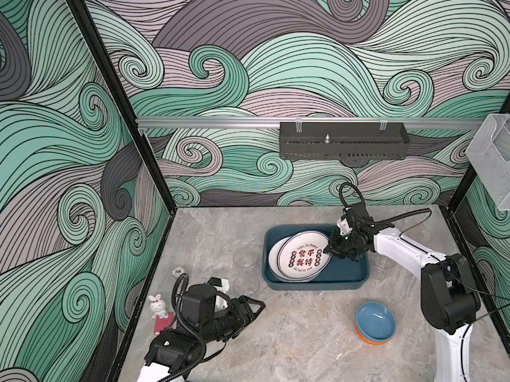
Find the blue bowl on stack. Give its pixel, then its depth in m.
(375, 321), 0.864 m
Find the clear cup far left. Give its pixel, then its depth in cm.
(244, 258), 106.2 cm
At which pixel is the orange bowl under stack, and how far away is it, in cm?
(379, 343), 84.4 cm
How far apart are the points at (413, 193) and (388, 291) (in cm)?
48.3
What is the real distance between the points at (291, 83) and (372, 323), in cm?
76.5
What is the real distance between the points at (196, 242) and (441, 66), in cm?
100.3
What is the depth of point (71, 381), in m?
0.725
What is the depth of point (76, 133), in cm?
75.0
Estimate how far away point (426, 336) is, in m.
0.893
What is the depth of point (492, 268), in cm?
104.2
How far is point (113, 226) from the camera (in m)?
0.902
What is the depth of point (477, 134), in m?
0.967
